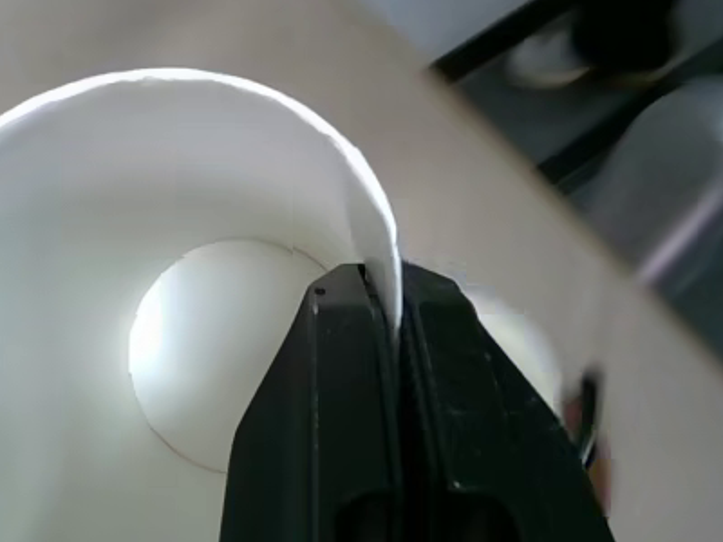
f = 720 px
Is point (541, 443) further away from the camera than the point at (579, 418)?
No
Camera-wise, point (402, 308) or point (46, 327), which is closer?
point (402, 308)
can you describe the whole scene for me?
a black two-fingered gripper is pinching the rim of a white cup, seen from above with its empty inside showing. they're over a pale tabletop, with some blurry objects on it to the right. past the table edge, the floor and what looks like someone's shoe are visible in the upper right.
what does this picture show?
a close-up of a black gripper holding a white cup by its rim above a light-coloured table.
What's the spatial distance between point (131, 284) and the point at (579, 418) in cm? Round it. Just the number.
24
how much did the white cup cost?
can't tell from the photo
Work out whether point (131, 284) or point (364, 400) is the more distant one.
point (131, 284)
